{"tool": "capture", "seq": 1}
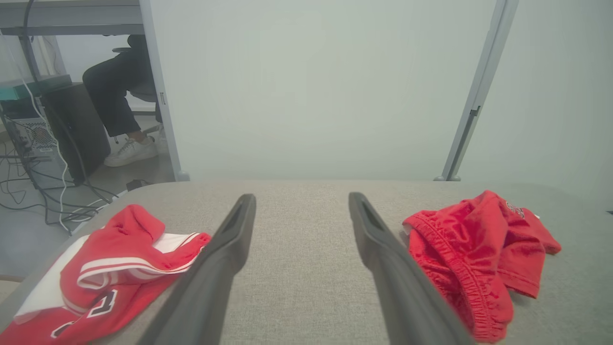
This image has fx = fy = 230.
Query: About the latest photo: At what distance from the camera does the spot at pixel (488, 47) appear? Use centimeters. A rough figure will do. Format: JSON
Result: {"result_cm": 70}
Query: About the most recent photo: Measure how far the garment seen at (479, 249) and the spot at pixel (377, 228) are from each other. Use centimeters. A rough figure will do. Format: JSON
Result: {"result_cm": 23}
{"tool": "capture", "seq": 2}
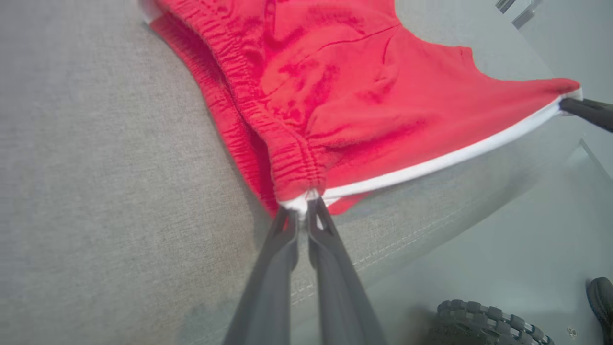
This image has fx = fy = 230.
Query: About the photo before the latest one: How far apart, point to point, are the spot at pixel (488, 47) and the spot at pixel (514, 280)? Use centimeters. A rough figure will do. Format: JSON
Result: {"result_cm": 75}
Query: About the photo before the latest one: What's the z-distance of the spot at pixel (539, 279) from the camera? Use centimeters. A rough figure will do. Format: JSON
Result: {"result_cm": 26}
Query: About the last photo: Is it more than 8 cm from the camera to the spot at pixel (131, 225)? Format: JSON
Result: {"result": true}
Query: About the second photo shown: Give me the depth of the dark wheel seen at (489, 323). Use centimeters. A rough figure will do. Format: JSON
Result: {"result_cm": 40}
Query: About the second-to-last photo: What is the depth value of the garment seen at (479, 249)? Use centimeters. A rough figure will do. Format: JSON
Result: {"result_cm": 25}
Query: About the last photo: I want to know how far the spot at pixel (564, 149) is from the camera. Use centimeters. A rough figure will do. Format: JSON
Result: {"result_cm": 34}
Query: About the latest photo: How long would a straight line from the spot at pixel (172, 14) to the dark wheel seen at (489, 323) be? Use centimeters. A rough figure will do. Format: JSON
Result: {"result_cm": 60}
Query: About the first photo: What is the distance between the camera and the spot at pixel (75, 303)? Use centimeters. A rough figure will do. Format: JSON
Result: {"result_cm": 21}
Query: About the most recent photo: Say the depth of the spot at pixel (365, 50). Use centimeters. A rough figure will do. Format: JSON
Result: {"result_cm": 22}
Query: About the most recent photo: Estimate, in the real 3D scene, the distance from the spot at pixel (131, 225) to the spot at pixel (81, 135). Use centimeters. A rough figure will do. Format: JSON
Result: {"result_cm": 6}
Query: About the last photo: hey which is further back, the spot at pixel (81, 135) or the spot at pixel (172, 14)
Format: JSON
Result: {"result": "spot at pixel (172, 14)"}
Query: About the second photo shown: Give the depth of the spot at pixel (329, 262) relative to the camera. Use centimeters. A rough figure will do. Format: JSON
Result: {"result_cm": 7}
